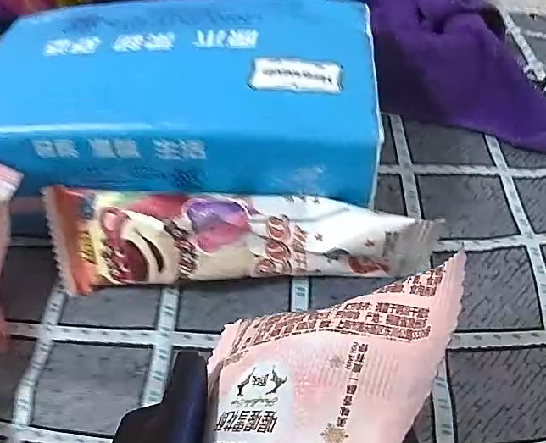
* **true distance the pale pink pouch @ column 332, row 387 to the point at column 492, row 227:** 128 mm
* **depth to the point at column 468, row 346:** 154 mm
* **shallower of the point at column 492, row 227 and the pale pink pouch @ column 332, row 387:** The pale pink pouch @ column 332, row 387
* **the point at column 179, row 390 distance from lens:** 97 mm
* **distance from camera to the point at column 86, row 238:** 160 mm
